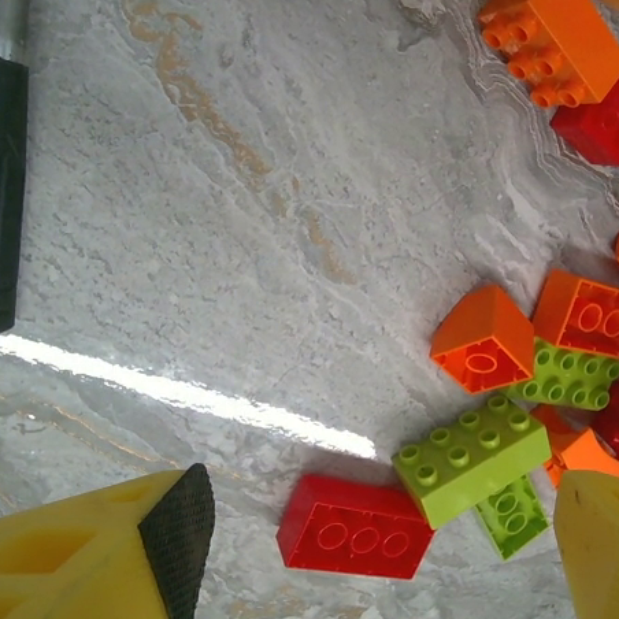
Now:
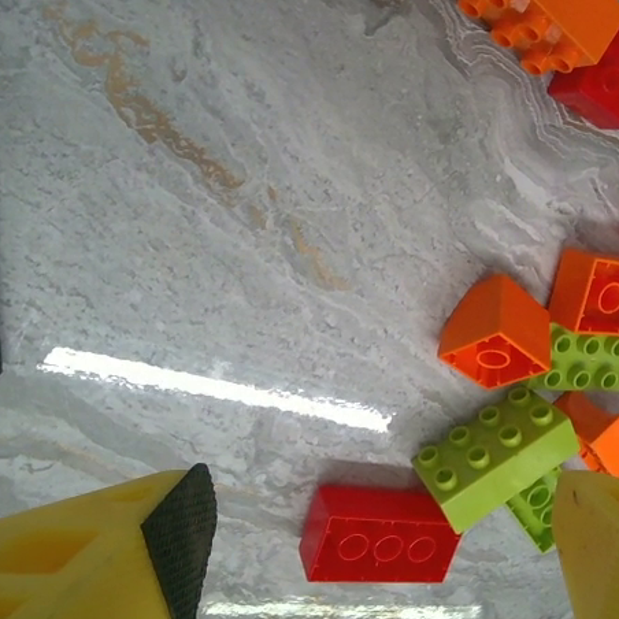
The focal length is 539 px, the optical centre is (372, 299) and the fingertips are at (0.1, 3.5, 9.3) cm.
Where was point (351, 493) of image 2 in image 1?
[333, 484]
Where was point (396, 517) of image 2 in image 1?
[375, 509]
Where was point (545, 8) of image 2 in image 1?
[562, 47]
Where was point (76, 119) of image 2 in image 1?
[123, 89]
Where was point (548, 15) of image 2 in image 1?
[563, 53]
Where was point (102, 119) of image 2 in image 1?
[148, 93]
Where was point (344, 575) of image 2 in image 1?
[320, 564]
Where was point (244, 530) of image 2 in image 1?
[224, 514]
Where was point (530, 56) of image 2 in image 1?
[540, 89]
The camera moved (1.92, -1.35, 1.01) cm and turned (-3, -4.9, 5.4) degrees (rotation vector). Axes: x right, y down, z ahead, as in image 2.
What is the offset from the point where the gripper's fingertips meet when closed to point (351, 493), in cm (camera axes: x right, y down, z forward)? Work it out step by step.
Match in image 1: (333, 484)
Lens distortion: small
Without the rotation = (333, 484) rotated by (3, 4.9, -5.4) degrees = (395, 453)
Parallax in x = 395 - 351 = 44 px
Pixels from centre = 395 - 372 = 23 px
Depth = (focal length * move right - pixels from centre * move ahead) / parallax = (539 * 1.92 - 23 * 1.01) / 44 = (1034.88 - 23.23) / 44 = 1011.65 / 44 = 23.0 cm
Right of the camera = (x - centre x) * depth / focal length = (351 - 372) * 23.0 / 539 = -0.9 cm
Down from the camera = (y - centre y) * depth / focal length = (493 - 299) * 23.0 / 539 = 8.3 cm
Offset = (right, down, depth) - fingertips = (-0.9, 8.3, 23.0) - (0.1, 3.5, 9.3) = (-1.0, 4.8, 13.7) cm
If I closed now, would that point be between the fingertips? no
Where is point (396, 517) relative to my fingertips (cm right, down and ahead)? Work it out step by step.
Match in image 1: (375, 509)
Lens distortion: small
Without the rotation = (375, 509) rotated by (3, 4.9, -5.4) degrees = (439, 475)
Parallax in x = 439 - 396 = 43 px
Pixels from centre = 439 - 372 = 67 px
Depth = (focal length * move right - pixels from centre * move ahead) / parallax = (539 * 1.92 - 67 * 1.01) / 43 = (1034.88 - 67.67) / 43 = 967.21 / 43 = 22.5 cm
Right of the camera = (x - centre x) * depth / focal length = (396 - 372) * 22.5 / 539 = 1.0 cm
Down from the camera = (y - centre y) * depth / focal length = (517 - 299) * 22.5 / 539 = 9.1 cm
Offset = (right, down, depth) - fingertips = (1.0, 9.1, 22.5) - (0.1, 3.5, 9.3) = (0.9, 5.6, 13.2) cm
If I closed now, would that point be between the fingertips? no
